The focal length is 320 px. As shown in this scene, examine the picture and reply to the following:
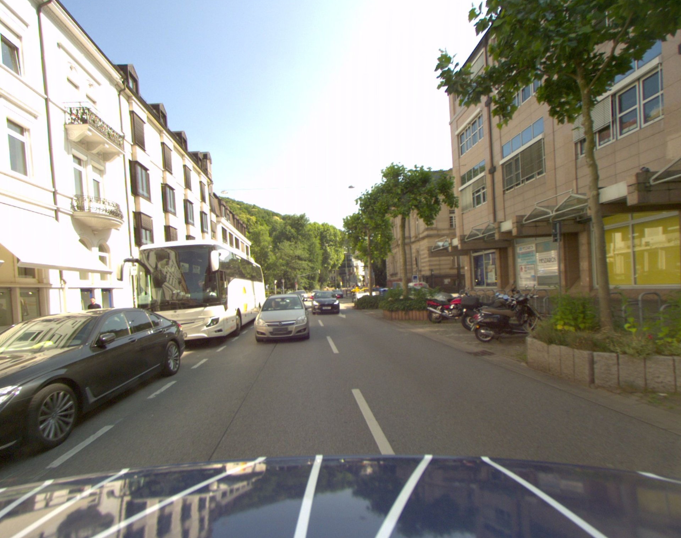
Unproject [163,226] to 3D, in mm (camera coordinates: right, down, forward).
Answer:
(-13506, -3187, 24038)

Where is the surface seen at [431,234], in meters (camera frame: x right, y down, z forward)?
(10.30, -3.74, 38.30)

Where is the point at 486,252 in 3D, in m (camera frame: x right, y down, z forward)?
(10.50, -1.11, 24.40)

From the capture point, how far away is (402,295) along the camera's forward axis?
15857 mm

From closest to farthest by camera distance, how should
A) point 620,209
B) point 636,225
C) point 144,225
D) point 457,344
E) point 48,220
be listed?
point 457,344 → point 620,209 → point 48,220 → point 636,225 → point 144,225

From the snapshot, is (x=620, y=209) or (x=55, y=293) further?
(x=55, y=293)

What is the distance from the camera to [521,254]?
2065 cm

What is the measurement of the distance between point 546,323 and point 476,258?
849 inches

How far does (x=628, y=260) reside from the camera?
14699mm

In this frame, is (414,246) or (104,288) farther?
(414,246)

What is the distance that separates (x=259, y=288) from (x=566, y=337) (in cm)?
1540

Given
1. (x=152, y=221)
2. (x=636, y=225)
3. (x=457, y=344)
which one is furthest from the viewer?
(x=152, y=221)

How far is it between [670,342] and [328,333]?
8971 millimetres

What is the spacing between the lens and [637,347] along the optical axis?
504 centimetres

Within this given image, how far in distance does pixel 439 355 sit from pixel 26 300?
15552 millimetres

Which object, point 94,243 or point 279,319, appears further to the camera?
point 94,243

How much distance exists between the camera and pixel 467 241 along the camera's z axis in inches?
812

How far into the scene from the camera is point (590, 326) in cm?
569

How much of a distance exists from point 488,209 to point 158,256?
20815 millimetres

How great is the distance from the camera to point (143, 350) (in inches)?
205

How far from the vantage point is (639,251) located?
14220 mm

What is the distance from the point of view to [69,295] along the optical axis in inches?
532

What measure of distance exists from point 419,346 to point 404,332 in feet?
9.64
